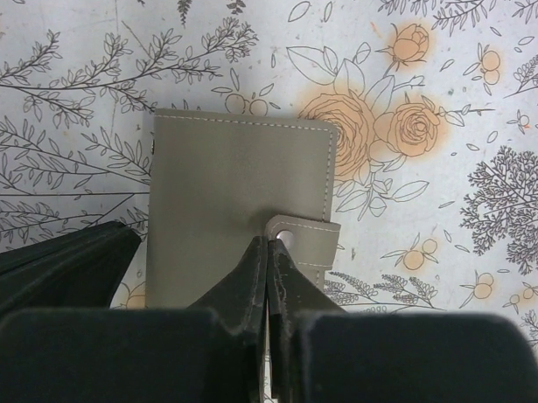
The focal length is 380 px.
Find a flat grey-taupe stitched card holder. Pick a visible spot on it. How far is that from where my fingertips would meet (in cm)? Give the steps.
Where the fingertips would meet: at (268, 247), depth: about 14.9 cm
Flat grey-taupe stitched card holder: at (237, 179), depth: about 15.7 cm
Forward = object depth - fingertip depth = 15.7 - 14.9 = 0.8 cm
Right of the fingertips: about -1.3 cm
Down from the fingertips: about -2.7 cm
Straight-line distance = sqrt(forward^2 + right^2 + down^2) = sqrt(0.8^2 + (-1.3)^2 + (-2.7)^2) = 3.1 cm
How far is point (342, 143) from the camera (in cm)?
17.9
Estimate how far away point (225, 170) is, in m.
0.16
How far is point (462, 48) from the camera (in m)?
0.18
